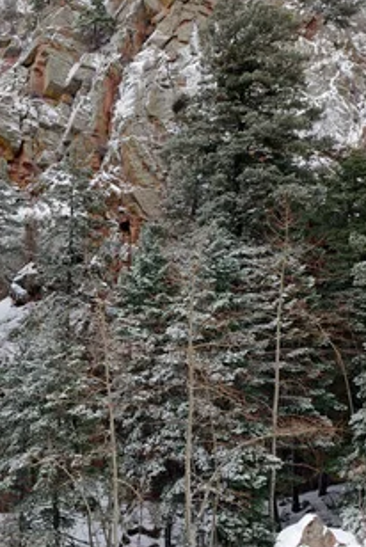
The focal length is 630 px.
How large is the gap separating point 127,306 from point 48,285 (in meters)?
9.36

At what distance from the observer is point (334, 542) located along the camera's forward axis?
1429 cm

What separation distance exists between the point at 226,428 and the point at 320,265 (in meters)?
7.30

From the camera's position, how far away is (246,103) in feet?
72.1

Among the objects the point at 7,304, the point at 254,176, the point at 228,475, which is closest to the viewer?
the point at 228,475

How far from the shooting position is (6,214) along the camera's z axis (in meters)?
33.9

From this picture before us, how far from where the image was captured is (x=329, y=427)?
1745cm

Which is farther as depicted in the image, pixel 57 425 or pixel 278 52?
pixel 278 52

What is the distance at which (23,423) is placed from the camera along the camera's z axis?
739 inches

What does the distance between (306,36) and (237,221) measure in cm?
2255

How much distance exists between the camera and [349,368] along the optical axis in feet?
71.5

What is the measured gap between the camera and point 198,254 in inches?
617

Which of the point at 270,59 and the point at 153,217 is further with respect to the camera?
the point at 153,217

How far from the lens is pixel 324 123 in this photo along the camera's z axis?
34.0 meters

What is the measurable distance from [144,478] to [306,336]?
628cm

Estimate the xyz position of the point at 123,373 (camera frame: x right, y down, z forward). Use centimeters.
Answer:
(-166, 275, 1753)

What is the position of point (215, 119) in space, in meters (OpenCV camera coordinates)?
(1.18, -5.52, 22.10)

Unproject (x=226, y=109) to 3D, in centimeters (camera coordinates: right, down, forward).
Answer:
(153, -579, 2166)

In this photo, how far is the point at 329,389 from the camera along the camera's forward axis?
23.6 metres

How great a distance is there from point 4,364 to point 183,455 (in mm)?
8134

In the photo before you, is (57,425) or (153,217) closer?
(57,425)

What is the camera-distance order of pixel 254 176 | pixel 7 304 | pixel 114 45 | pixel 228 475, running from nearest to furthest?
pixel 228 475 → pixel 254 176 → pixel 7 304 → pixel 114 45

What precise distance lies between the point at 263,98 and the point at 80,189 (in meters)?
11.0
